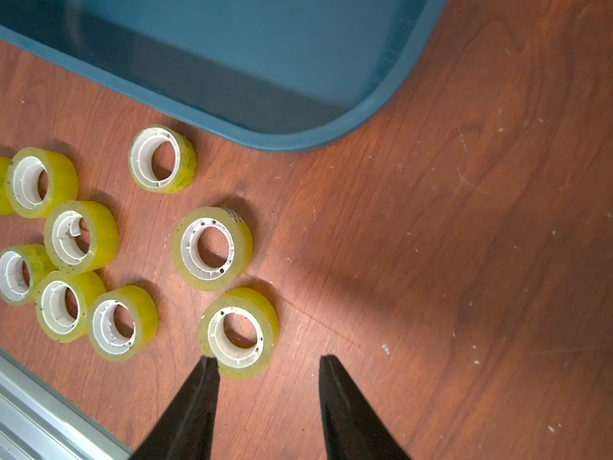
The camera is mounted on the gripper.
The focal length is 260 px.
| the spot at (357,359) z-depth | 163 mm |
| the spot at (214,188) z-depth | 164 mm |
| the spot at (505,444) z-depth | 159 mm |
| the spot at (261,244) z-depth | 164 mm |
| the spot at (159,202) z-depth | 168 mm |
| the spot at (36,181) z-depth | 173 mm |
